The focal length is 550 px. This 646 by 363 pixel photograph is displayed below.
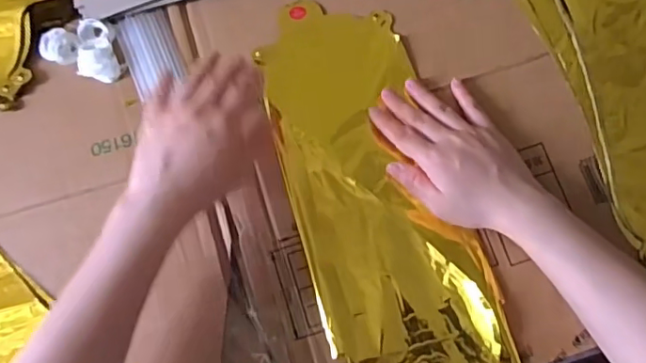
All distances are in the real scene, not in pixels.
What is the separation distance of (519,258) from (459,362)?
9.7 centimetres

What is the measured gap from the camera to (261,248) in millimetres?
458

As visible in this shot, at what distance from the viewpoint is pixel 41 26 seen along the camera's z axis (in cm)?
53.1

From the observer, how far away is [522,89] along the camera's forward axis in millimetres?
477

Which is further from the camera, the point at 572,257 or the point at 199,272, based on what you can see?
the point at 199,272

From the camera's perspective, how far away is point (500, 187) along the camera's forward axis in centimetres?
41.0

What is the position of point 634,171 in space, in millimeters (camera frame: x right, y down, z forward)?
(262, -8, 442)

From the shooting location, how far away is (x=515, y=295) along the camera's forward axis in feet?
1.40

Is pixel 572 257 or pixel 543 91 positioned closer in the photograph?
pixel 572 257

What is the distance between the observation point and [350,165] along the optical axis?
46.8cm

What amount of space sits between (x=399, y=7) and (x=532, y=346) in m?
0.32

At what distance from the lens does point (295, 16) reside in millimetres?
516

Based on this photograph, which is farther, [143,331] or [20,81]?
[20,81]

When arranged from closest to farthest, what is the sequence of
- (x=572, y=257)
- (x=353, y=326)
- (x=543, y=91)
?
(x=572, y=257) < (x=353, y=326) < (x=543, y=91)

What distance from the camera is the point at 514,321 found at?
0.42 meters

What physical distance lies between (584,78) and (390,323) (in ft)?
0.89

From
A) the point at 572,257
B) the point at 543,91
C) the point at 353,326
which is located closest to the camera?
the point at 572,257

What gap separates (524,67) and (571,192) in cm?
12.0

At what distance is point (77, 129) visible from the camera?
505 mm

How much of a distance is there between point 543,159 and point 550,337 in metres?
0.15

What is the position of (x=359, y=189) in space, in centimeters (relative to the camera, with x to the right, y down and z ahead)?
(3.2, 0.7, 45.9)

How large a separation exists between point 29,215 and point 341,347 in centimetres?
28.2

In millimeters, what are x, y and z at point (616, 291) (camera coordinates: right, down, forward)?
(211, 79, 374)
